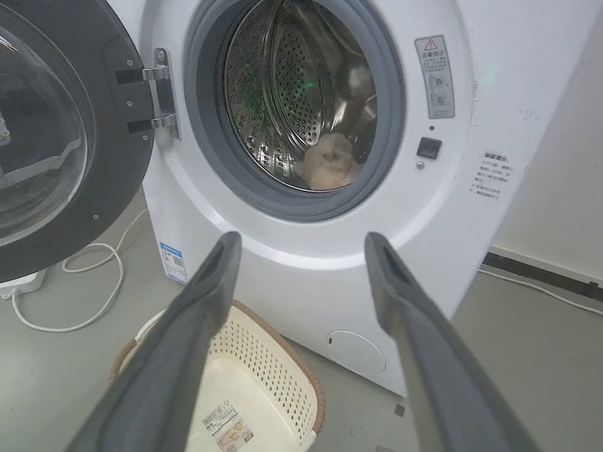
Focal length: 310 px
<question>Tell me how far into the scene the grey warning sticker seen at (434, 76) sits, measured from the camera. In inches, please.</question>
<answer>12.4 inches</answer>
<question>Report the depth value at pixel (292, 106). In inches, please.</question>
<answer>32.3 inches</answer>
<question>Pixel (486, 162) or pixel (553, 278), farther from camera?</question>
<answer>pixel (553, 278)</answer>
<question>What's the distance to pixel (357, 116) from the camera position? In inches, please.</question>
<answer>29.7 inches</answer>
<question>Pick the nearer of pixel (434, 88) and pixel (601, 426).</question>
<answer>pixel (434, 88)</answer>
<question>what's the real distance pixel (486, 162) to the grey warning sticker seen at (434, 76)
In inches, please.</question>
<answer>4.1 inches</answer>
